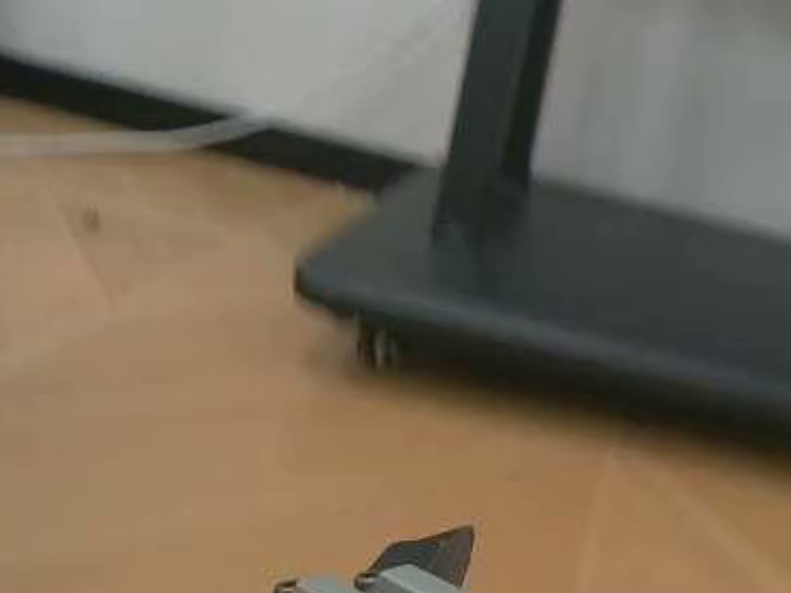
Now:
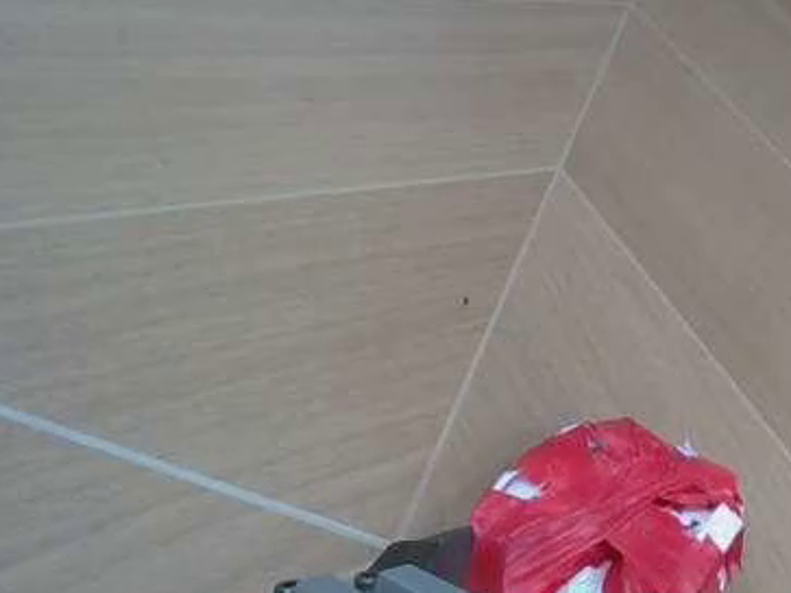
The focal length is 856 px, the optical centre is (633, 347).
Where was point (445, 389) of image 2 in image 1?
out of view
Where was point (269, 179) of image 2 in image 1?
out of view
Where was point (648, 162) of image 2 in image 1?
out of view
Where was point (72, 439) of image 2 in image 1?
out of view
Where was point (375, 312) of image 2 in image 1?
out of view
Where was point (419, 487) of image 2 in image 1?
out of view
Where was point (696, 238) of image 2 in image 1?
out of view
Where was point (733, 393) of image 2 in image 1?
out of view
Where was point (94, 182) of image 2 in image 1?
out of view
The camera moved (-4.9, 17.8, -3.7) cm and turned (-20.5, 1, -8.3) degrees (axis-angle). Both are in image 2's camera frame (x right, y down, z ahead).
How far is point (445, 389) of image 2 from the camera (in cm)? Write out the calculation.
Match in image 1: out of view, so can't triangulate
Depth ≈ 27.6 cm
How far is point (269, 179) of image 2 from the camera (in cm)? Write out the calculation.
Match in image 1: out of view, so can't triangulate
Depth ≈ 30.8 cm
